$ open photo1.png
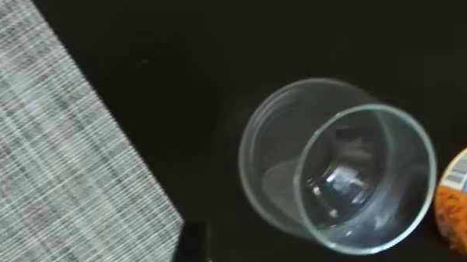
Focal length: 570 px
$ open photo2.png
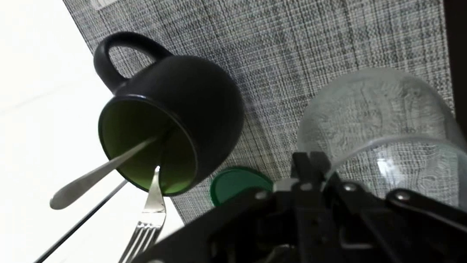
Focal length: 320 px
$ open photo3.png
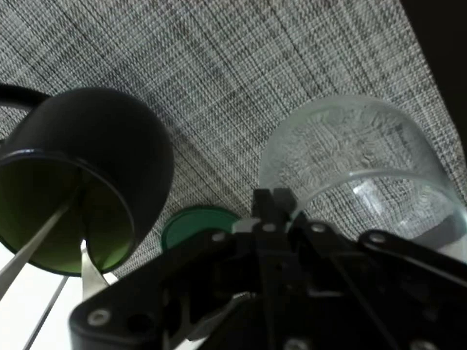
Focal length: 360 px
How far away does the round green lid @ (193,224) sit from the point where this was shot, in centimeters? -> 32.3 cm
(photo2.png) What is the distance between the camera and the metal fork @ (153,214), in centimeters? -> 24.8 cm
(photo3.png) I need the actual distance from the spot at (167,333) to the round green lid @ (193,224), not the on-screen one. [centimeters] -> 23.2 cm
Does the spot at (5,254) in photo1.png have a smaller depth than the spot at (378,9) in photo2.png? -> no
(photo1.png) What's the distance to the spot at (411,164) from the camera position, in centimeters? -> 30.0 cm
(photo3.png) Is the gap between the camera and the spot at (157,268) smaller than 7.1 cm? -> no
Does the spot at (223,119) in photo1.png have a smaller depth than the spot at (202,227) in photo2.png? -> no
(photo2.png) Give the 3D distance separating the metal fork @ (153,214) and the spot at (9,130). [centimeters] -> 41.4 cm
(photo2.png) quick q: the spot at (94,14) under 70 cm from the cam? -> yes
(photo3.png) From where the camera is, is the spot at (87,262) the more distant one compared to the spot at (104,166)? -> yes
